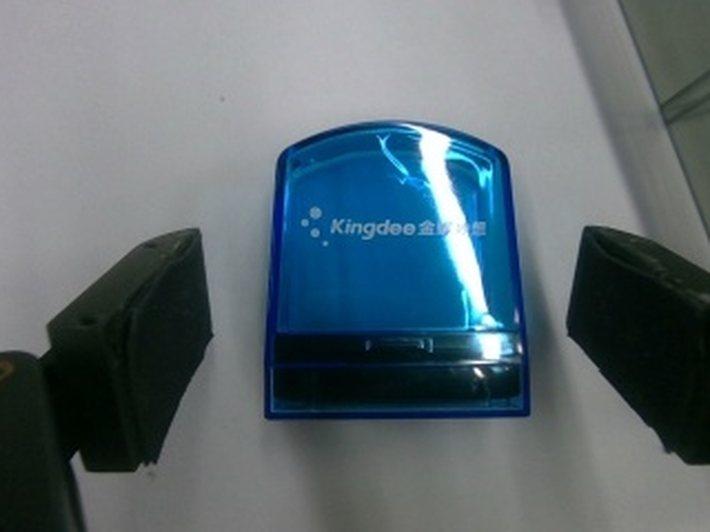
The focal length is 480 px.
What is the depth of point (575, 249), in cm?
11.4
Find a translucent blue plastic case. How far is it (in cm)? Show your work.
Pixel: (396, 315)
Endpoints: (394, 122), (397, 415)
Apparent size = sqrt((397 - 394)^2 + (415 - 122)^2) = 293 px
True size: about 5.7 cm
Distance = focal length * true size / apparent size = 480 * 5.7 / 293 = 9.3 cm
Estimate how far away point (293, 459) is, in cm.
10.7
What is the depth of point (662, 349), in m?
0.07
